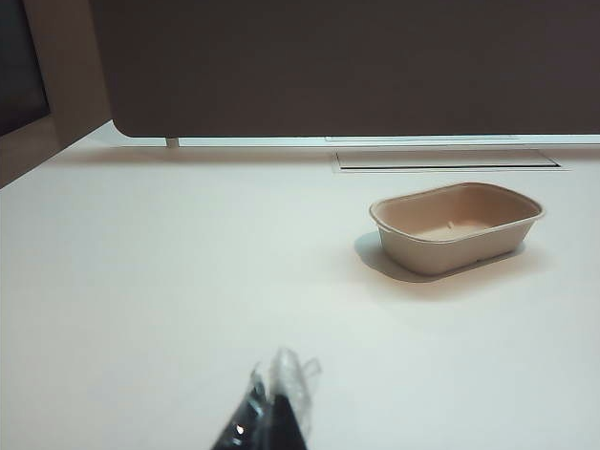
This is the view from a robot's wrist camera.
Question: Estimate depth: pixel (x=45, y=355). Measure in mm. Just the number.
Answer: 344

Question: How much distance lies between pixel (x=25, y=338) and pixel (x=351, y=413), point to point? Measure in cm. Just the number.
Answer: 27.1

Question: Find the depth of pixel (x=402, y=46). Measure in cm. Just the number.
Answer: 74.9

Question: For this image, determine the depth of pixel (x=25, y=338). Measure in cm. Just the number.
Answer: 36.2

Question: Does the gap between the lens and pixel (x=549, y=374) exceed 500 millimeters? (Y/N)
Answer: N

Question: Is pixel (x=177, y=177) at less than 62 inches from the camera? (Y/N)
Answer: Y

